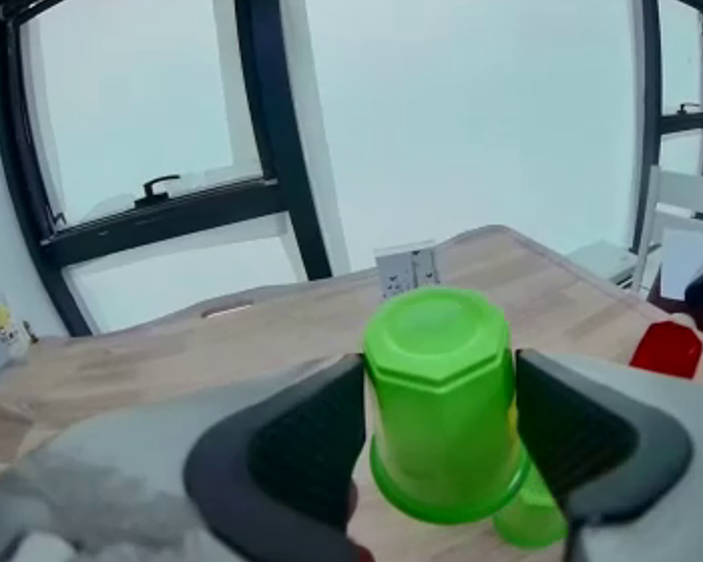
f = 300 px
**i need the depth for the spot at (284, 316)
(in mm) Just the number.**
616

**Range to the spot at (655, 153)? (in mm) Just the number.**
923

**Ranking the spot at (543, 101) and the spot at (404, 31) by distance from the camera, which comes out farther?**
spot at (543, 101)

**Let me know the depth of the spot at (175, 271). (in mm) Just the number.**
992

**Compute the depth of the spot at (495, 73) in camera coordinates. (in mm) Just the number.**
790

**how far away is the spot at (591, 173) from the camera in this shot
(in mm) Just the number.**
1024

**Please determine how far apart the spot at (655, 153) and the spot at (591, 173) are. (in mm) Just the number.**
444

